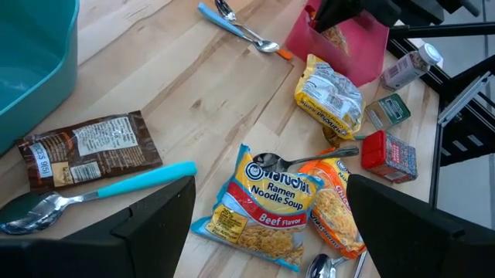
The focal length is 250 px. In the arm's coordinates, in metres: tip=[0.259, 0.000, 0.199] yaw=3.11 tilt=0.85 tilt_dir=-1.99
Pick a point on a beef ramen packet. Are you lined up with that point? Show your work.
Beef ramen packet: pixel (257, 222)
Spot straight below the gripper: (186, 227)
Error right in the image ≈ 0.071 m
Error up in the image ≈ 0.004 m
Image right, in the arm's axes = (cos(yaw), sin(yaw)) = (cos(3.11), sin(3.11)) = (-1.000, 0.032)
Image up, in the arm's axes = (-sin(yaw), cos(yaw)) = (-0.032, -1.000)
Move = error right * image right + error up * image up = 0.071 * (-1.000, 0.032) + 0.004 * (-0.032, -1.000) = (-0.071, -0.002) m
Goal = tip + move = (0.259, 0.000) + (-0.071, -0.002) = (0.188, -0.002) m
Length of the move = sqrt((-0.071)^2 + (-0.002)^2) = 0.071 m
Lined up (within 0.02 m)? 0.071 >= 0.02, so no
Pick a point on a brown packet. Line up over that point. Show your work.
Brown packet: pixel (102, 147)
Spot straight below the gripper: (186, 227)
Error right in the image ≈ -0.102 m
Error up in the image ≈ 0.079 m
Image right, in the arm's axes = (cos(yaw), sin(yaw)) = (cos(3.11), sin(3.11)) = (-1.000, 0.032)
Image up, in the arm's axes = (-sin(yaw), cos(yaw)) = (-0.032, -1.000)
Move = error right * image right + error up * image up = -0.102 * (-1.000, 0.032) + 0.079 * (-0.032, -1.000) = (0.099, -0.082) m
Goal = tip + move = (0.259, 0.000) + (0.099, -0.082) = (0.358, -0.082) m
Length of the move = sqrt(0.099^2 + (-0.082)^2) = 0.129 m
Lined up already (within 0.02 m)? 0.129 >= 0.02, so no
